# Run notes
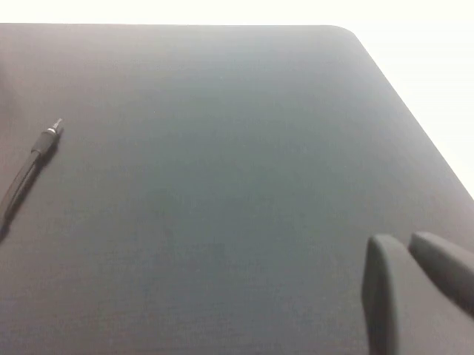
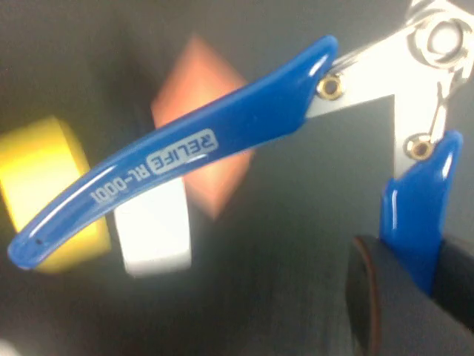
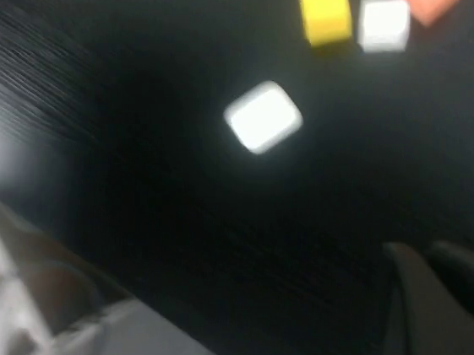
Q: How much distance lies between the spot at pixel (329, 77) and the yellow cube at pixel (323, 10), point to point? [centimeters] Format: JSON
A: {"answer_cm": 5.3}
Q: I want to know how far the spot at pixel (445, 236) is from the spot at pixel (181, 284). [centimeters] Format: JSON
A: {"answer_cm": 20.4}
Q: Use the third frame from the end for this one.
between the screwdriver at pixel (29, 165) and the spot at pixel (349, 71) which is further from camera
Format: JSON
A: {"answer": "spot at pixel (349, 71)"}
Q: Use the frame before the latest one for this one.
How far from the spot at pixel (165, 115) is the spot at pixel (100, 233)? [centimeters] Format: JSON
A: {"answer_cm": 7.9}
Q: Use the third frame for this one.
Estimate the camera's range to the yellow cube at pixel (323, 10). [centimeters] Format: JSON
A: {"answer_cm": 40.7}
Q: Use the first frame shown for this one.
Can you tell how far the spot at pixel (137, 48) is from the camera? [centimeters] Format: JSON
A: {"answer_cm": 46.7}
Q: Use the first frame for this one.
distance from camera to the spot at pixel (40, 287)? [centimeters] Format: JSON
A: {"answer_cm": 24.1}
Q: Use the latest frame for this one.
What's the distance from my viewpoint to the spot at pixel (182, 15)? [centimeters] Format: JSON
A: {"answer_cm": 45.9}
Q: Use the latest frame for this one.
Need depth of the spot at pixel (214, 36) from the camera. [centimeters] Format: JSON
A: {"answer_cm": 44.9}
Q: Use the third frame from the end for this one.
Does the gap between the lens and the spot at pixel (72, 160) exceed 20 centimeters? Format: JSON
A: {"answer": true}
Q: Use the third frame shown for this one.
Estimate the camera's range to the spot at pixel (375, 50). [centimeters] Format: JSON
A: {"answer_cm": 42.3}
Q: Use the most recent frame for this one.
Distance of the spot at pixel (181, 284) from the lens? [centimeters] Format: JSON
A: {"answer_cm": 40.5}
